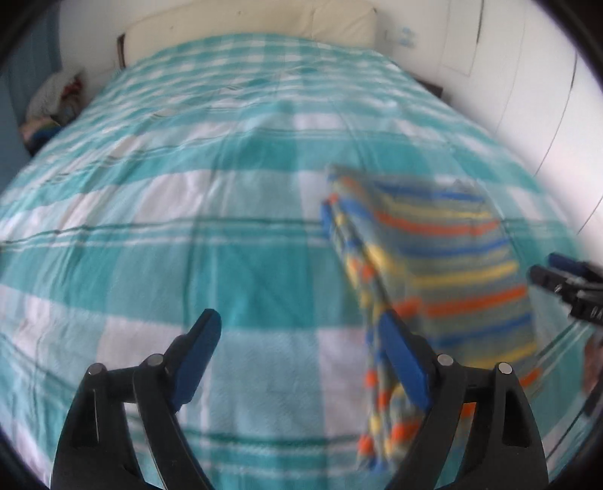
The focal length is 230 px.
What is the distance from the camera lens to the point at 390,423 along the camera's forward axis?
0.096m

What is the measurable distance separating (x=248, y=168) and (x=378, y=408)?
0.243m

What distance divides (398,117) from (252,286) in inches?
15.77

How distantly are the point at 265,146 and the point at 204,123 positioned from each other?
0.165 meters

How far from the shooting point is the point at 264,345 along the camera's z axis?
13.3 centimetres

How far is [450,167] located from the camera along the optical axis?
10.22 inches

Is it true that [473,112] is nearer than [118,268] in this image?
No

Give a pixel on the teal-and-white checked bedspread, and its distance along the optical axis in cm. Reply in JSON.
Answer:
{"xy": [188, 196], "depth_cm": 20.6}

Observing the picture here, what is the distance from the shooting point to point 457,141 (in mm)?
328

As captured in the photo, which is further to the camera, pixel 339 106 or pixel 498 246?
pixel 339 106

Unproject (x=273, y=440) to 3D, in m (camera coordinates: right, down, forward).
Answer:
(-0.014, 0.106, 0.097)

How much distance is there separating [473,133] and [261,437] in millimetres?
649

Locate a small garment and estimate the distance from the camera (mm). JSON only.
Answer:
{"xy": [445, 264], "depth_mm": 169}

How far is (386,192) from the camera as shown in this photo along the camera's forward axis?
0.216 metres

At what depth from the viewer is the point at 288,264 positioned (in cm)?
16.7

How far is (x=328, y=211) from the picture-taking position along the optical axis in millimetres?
198

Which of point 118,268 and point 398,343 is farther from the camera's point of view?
point 118,268

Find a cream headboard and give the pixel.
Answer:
(256,26)

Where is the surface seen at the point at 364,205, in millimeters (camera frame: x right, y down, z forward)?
(55, -37, 187)

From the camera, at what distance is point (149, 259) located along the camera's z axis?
0.163 m
